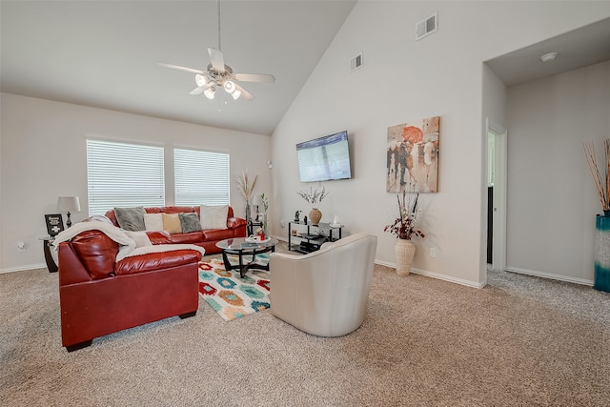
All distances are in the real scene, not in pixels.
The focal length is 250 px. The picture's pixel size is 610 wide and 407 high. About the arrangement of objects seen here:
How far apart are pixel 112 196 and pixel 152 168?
87 centimetres

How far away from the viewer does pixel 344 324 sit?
195 centimetres

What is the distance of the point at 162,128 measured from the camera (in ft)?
17.0

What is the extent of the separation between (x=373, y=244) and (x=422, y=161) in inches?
79.6

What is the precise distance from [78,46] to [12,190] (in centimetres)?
248

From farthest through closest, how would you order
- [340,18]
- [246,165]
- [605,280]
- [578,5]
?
[246,165] > [340,18] > [605,280] > [578,5]

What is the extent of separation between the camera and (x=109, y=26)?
3262 millimetres

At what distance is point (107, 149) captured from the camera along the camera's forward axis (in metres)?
4.62

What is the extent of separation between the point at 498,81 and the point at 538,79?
1.84ft

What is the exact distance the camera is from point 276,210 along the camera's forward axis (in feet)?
21.4

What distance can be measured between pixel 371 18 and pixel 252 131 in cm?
356

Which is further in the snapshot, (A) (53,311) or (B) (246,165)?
(B) (246,165)

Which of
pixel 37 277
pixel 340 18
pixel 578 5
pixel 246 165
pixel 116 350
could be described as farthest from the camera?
pixel 246 165

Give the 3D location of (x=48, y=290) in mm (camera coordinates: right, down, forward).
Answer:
(-3164, 1069, 3033)

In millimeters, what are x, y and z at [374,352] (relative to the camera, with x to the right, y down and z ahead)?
(494, 1063, 1761)

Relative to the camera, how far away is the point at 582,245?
10.1ft

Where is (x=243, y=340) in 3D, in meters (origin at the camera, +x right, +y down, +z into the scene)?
(-0.48, 1.07, 1.92)

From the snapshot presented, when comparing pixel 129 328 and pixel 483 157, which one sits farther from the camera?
pixel 483 157

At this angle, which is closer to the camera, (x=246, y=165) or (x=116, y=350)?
(x=116, y=350)

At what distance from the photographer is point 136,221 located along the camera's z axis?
4.32 m

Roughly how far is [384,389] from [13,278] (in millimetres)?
5023

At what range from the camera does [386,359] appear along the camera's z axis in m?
1.68

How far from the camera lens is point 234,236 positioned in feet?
16.3
